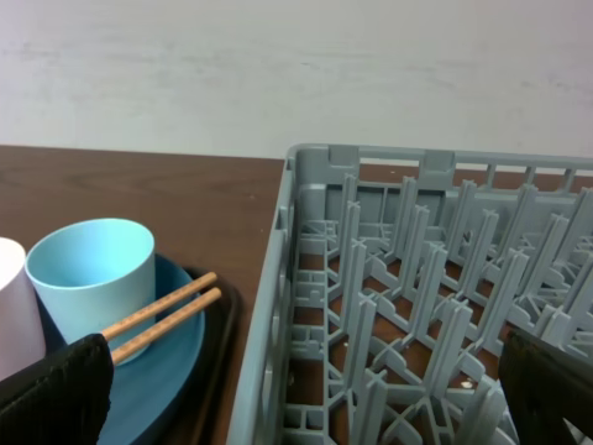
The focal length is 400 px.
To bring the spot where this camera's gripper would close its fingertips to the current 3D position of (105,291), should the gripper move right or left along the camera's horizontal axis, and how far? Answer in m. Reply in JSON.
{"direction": "left", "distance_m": 0.111}

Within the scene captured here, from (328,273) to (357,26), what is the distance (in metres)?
0.341

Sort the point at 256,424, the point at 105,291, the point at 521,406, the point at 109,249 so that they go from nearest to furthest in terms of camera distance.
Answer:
the point at 521,406
the point at 256,424
the point at 105,291
the point at 109,249

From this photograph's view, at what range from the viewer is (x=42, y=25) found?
0.539 m

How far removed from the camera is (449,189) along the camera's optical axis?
1.329 ft

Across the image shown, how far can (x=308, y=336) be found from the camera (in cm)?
29.6

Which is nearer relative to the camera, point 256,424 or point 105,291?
point 256,424

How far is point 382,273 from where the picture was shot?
0.361m

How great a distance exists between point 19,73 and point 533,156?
678mm

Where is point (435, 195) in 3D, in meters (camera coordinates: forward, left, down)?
(0.410, -0.143, -0.027)

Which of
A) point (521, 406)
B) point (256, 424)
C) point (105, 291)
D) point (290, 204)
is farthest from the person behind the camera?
point (290, 204)

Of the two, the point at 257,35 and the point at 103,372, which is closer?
the point at 103,372

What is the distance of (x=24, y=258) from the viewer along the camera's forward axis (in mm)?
250

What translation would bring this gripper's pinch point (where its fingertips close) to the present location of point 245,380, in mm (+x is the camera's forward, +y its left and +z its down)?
(67, 21, 29)

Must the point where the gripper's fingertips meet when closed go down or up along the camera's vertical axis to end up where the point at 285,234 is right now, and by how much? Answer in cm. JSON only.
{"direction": "up", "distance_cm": 2.7}

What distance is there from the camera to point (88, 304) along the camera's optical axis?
9.14 inches

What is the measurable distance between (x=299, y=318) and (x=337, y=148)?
17.3 centimetres

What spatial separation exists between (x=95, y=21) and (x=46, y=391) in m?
0.593

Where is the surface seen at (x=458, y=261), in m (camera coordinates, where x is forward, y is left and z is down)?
(0.391, -0.159, 0.038)

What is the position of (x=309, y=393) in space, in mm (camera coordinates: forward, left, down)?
(266, -9, 114)

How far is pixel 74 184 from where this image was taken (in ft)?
1.722

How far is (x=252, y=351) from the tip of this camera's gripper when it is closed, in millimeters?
85

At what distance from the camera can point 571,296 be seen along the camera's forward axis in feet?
0.915

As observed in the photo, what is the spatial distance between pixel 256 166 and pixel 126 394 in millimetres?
384

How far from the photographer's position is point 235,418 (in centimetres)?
14.8

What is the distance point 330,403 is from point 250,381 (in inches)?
4.25

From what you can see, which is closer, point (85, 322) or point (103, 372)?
point (103, 372)
